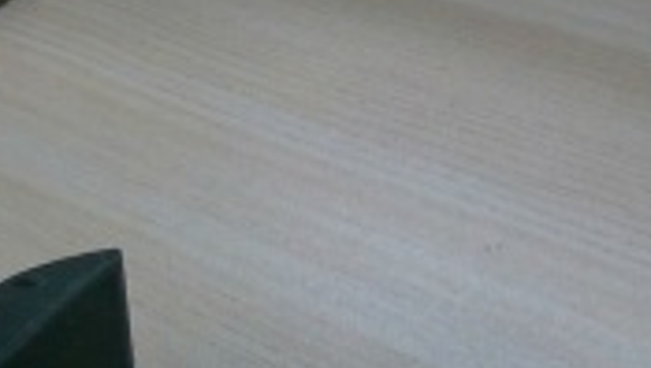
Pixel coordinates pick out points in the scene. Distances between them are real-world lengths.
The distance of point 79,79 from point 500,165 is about twelve centimetres.
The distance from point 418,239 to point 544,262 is three centimetres.
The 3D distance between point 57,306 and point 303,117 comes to fourteen centimetres.
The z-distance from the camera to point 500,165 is nineteen centimetres.
